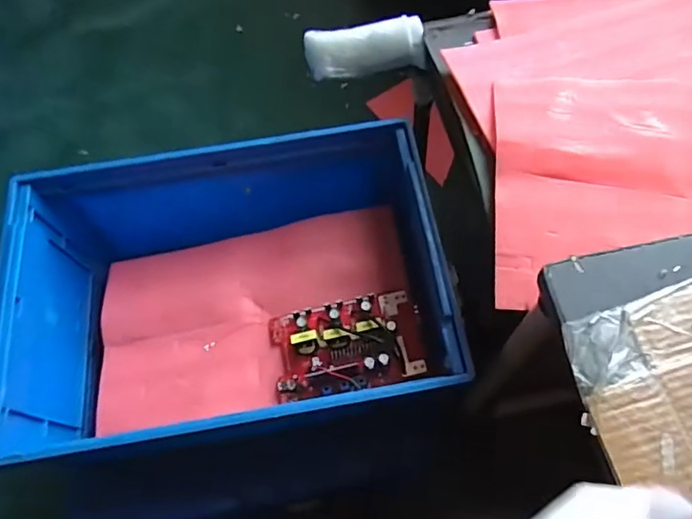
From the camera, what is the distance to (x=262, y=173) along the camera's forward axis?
2.521 ft

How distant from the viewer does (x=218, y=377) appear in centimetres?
73.4

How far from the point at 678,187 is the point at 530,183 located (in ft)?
0.492

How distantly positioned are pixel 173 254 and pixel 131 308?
0.100m

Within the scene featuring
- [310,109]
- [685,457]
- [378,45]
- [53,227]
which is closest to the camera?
[685,457]

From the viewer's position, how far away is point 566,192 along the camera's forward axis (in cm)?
52.8

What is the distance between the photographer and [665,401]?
0.355 m

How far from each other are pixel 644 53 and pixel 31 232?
796mm

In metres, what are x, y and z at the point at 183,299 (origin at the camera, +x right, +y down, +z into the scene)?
(-0.237, 0.057, 0.787)

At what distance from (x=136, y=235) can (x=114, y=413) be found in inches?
10.19

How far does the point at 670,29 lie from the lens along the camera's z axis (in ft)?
2.068

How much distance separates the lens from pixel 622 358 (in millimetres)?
367

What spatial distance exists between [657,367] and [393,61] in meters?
0.502

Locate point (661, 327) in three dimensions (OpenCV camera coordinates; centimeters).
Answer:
(22.7, 4.9, 37.5)

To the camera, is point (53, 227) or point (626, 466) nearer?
point (626, 466)

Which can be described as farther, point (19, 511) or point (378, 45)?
point (19, 511)

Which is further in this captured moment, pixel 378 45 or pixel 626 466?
pixel 378 45

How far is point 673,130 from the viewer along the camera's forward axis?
54.4cm

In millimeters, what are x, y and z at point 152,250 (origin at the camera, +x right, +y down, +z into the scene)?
(-302, -15, 835)

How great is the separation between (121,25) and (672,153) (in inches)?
58.70

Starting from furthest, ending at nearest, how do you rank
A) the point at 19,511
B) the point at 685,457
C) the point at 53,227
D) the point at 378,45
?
the point at 19,511 > the point at 53,227 > the point at 378,45 > the point at 685,457

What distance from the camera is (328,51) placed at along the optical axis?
26.66 inches

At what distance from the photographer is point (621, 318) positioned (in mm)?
380
